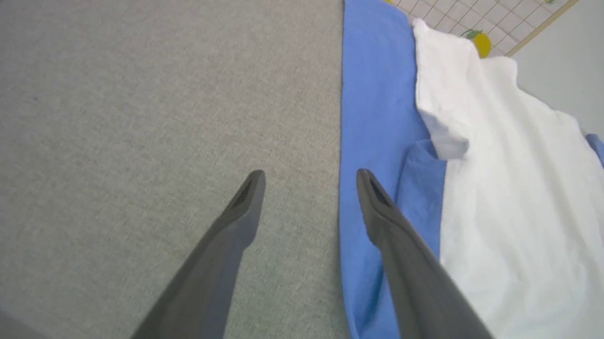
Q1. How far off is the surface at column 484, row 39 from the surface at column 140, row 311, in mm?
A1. 1066 millimetres

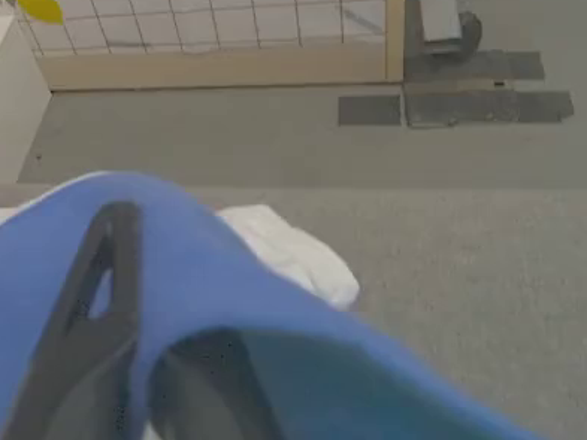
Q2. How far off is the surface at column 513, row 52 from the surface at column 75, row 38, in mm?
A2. 531 millimetres

